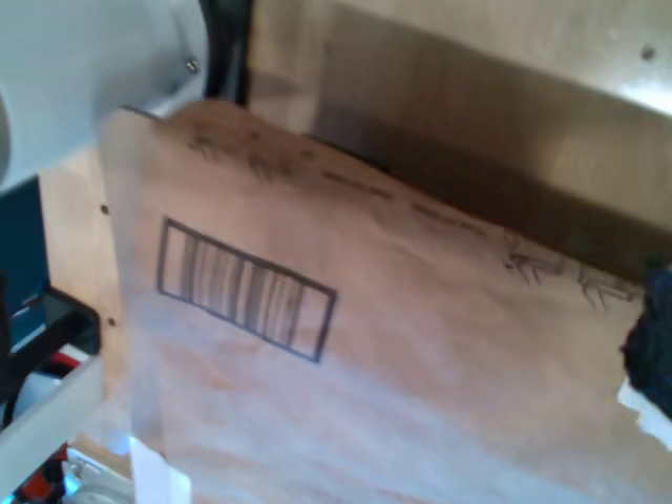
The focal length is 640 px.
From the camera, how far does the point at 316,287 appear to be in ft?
0.73

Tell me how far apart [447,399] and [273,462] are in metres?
0.11

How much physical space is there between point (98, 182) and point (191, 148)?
0.20 metres

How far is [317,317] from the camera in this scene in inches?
9.00

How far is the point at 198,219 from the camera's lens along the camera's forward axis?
9.06 inches

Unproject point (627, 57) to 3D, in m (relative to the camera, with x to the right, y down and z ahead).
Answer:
(0.109, -0.074, 0.239)

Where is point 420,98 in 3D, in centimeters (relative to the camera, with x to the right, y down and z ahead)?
(3.8, -6.9, 28.1)

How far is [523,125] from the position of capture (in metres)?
0.27

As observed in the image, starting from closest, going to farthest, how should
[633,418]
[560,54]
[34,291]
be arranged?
[633,418]
[560,54]
[34,291]

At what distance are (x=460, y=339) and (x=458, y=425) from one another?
3.5 centimetres

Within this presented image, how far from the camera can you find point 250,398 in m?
0.27

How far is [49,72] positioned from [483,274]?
0.571 feet

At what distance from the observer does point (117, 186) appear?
245 mm

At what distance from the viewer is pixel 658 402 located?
4.93 inches

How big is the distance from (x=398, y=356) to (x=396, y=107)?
0.397 feet

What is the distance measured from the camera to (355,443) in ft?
0.85

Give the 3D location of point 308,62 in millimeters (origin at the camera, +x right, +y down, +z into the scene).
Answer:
(-12, -90, 296)

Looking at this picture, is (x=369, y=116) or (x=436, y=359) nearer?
(x=436, y=359)

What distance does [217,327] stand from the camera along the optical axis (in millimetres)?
254

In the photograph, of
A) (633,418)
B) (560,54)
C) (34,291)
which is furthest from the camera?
(34,291)

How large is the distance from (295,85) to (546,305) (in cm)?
16.7

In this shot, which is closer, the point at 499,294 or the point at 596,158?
the point at 499,294
